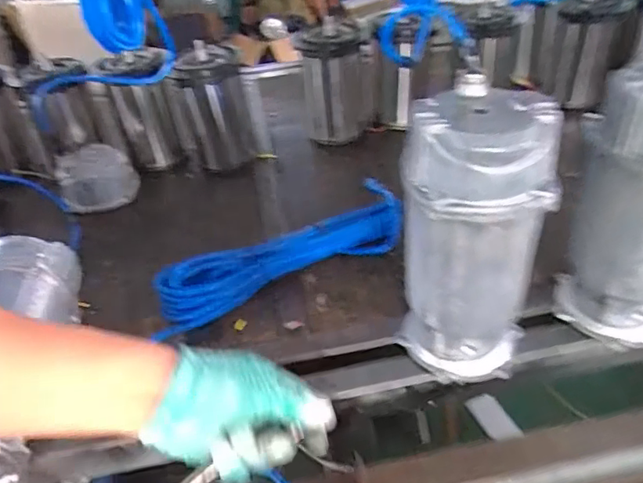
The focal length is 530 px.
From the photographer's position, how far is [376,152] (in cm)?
103.0

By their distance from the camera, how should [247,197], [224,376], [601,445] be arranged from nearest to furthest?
1. [224,376]
2. [601,445]
3. [247,197]

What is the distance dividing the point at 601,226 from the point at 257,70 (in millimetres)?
1037

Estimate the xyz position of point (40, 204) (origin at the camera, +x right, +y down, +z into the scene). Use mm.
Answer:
(-533, -71, 1008)

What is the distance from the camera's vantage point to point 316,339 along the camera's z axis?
668 mm

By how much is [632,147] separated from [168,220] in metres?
0.70

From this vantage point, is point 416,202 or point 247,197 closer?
point 416,202

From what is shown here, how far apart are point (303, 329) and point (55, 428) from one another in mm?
353

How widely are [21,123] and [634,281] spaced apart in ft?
3.46

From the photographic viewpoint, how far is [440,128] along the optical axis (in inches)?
17.80

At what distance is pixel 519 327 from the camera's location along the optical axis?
2.090 ft

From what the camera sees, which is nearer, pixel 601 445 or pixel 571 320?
pixel 601 445

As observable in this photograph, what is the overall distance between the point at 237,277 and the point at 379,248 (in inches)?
8.20

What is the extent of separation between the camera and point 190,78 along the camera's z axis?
2.915ft

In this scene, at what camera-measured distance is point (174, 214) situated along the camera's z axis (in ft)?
3.05

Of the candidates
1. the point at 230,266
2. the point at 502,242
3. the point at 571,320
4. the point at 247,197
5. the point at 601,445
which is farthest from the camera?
the point at 247,197

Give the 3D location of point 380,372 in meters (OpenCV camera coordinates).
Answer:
(0.068, 0.152, 0.614)

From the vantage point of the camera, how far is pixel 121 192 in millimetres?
955

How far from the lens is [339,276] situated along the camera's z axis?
746 mm

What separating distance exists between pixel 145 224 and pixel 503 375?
623 millimetres

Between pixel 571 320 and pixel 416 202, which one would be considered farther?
pixel 571 320

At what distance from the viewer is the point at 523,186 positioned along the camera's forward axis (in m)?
0.46

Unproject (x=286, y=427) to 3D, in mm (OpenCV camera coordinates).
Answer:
(-27, 145, 414)
